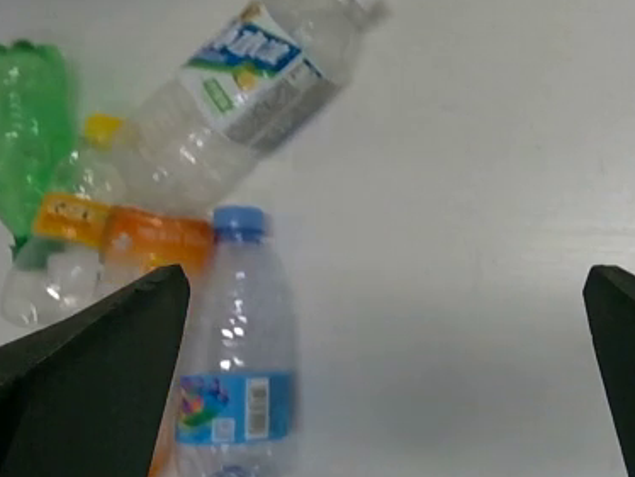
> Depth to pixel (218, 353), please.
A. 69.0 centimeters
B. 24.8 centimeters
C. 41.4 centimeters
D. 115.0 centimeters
C
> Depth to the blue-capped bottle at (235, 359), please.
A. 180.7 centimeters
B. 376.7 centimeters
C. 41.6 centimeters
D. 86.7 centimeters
C
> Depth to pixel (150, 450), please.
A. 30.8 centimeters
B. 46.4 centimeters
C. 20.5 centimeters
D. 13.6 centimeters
D
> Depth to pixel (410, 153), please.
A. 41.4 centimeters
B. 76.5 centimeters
A
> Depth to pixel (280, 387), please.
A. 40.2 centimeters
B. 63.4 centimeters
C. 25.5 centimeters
A
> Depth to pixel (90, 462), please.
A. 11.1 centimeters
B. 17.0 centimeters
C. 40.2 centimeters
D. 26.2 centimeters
A
